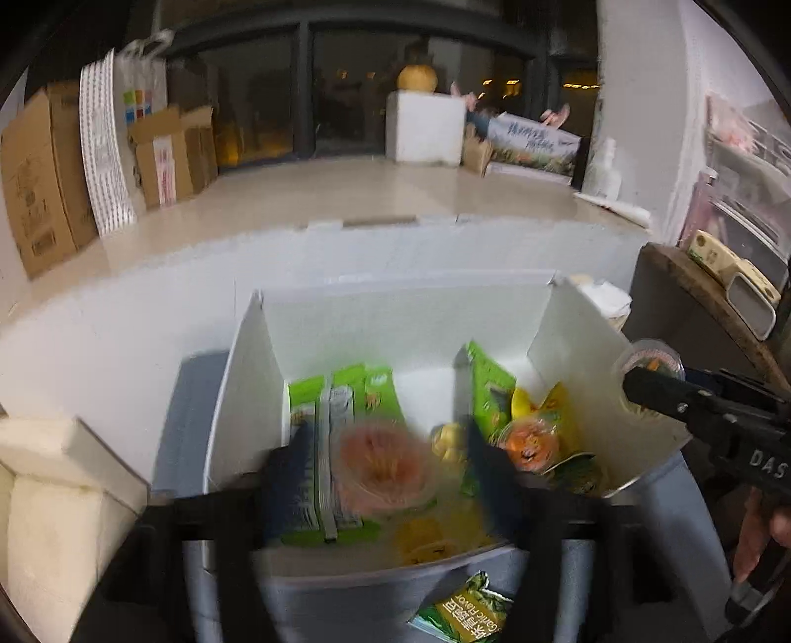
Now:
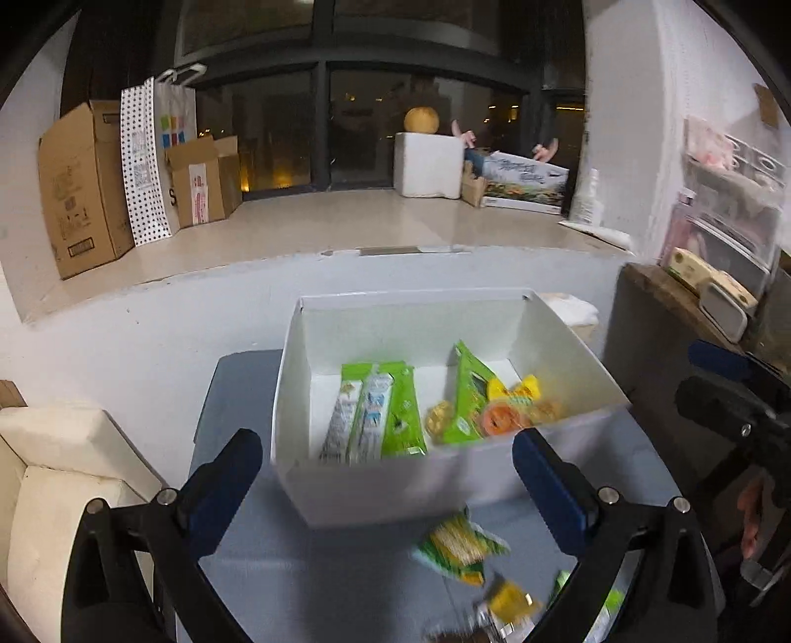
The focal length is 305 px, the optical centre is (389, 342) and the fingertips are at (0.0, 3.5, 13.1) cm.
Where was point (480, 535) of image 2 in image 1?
[499, 607]
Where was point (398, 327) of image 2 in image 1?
[388, 320]
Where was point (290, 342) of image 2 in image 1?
[240, 347]
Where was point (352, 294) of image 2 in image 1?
[327, 282]
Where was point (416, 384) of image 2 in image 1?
[414, 393]
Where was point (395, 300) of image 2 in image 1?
[385, 289]
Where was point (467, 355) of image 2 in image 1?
[482, 360]
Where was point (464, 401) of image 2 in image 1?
[482, 427]
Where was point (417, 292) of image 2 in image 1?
[414, 277]
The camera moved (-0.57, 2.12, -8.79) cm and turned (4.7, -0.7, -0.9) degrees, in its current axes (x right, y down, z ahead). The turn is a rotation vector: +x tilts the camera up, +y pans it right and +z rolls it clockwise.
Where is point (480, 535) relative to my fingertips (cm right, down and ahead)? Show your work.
Match in image 1: (499, 607)
Lens distortion: too large to triangulate
Estimated depth ≈ 20.3 cm
Right of the camera ≈ 7.4 cm
Down from the camera ≈ 15.7 cm
From the fingertips = (right, down, depth) - fingertips = (7.4, 15.7, 20.3) - (0.0, 3.5, 13.1) = (7.4, 12.2, 7.2) cm
Between the fingers? no
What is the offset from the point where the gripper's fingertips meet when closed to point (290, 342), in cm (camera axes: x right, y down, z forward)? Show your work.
Match in image 1: (240, 347)
Lens distortion: too large to triangulate
Estimated depth ≈ 26.4 cm
Right of the camera ≈ -8.9 cm
Down from the camera ≈ 0.0 cm
From the fingertips = (right, down, depth) - fingertips = (-8.9, 0.0, 26.4) - (0.0, 3.5, 13.1) = (-8.9, -3.5, 13.3) cm
Between the fingers? no
